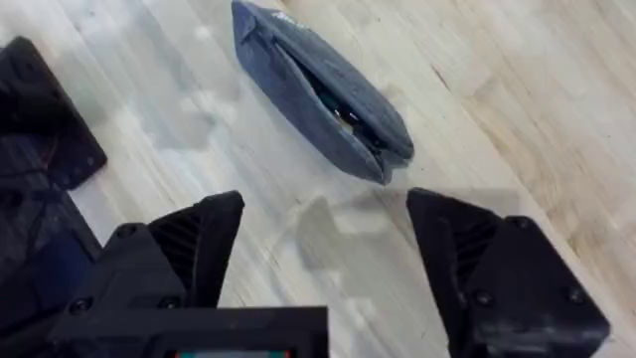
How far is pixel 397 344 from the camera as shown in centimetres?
40.5

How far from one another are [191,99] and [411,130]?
0.264 metres

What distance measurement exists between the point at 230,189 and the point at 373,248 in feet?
0.593

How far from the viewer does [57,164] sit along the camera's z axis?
1.483 ft

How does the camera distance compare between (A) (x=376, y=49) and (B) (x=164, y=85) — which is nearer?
(A) (x=376, y=49)

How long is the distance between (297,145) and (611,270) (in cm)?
35.6

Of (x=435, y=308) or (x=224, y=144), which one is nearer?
(x=435, y=308)

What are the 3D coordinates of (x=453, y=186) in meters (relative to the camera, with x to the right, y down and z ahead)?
(0.143, 0.014, 0.397)

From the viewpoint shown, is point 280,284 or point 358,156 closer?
point 358,156

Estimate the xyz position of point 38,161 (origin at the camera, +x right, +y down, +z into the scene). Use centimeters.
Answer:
(-35.5, -1.5, 45.4)

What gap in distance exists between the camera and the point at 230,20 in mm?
435

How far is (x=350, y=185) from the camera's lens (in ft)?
1.353

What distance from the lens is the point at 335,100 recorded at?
33.8 centimetres

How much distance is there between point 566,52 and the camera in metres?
0.381

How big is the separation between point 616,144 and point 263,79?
1.214 feet

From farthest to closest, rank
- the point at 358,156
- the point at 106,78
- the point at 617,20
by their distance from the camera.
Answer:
the point at 106,78
the point at 617,20
the point at 358,156

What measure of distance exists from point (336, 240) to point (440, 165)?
143 mm

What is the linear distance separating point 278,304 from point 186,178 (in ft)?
0.613

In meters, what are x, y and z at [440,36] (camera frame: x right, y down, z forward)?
(0.130, -0.151, 0.400)

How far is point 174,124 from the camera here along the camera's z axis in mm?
443

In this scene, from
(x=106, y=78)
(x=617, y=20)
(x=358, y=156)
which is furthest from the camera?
(x=106, y=78)

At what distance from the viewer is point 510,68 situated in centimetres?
38.9

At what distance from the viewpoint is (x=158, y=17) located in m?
0.448
